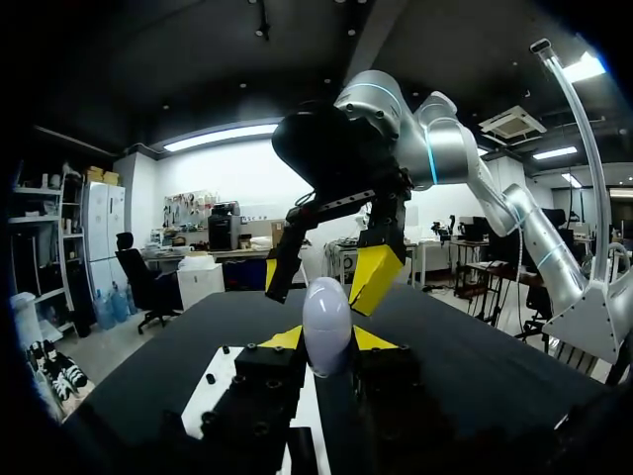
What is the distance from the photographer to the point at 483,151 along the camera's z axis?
3.088m

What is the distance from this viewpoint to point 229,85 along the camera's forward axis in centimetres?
204.6

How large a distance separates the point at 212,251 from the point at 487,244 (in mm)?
3505

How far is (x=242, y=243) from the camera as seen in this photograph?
105.39 inches

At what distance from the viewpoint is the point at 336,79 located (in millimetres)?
2256

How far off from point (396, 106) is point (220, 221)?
106.32 inches

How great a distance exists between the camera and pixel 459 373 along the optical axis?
212mm

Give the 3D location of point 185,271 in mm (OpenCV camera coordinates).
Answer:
(-1501, 231, 1769)

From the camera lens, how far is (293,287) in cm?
316.1

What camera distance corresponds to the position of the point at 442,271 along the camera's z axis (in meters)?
3.384

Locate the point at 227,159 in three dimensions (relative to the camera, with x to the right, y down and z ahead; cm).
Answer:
(-167.8, -145.7, 288.4)

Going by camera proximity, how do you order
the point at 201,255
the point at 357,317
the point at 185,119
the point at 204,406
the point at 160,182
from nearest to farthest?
1. the point at 204,406
2. the point at 357,317
3. the point at 201,255
4. the point at 185,119
5. the point at 160,182

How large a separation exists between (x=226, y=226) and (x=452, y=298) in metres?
3.187

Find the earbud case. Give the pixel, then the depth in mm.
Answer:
[326, 319], 96 mm

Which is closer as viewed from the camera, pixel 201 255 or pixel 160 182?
pixel 201 255

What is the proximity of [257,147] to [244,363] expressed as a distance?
351.0 cm

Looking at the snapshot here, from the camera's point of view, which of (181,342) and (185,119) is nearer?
(181,342)

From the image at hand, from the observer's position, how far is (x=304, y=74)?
2.134 meters
